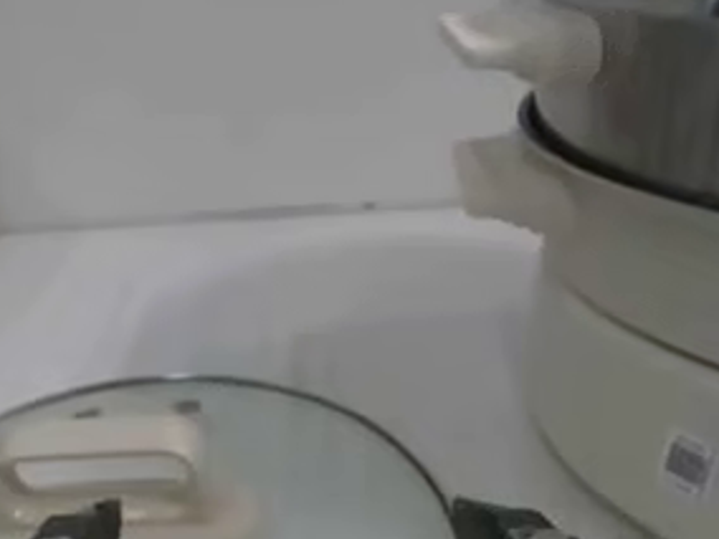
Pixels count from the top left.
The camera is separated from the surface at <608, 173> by 11.9in.
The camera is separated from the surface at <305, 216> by 27.0in.
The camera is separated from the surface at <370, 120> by 26.3in.
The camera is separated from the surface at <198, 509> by 12.4in.
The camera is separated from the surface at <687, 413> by 12.2in.
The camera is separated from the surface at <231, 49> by 25.2in.
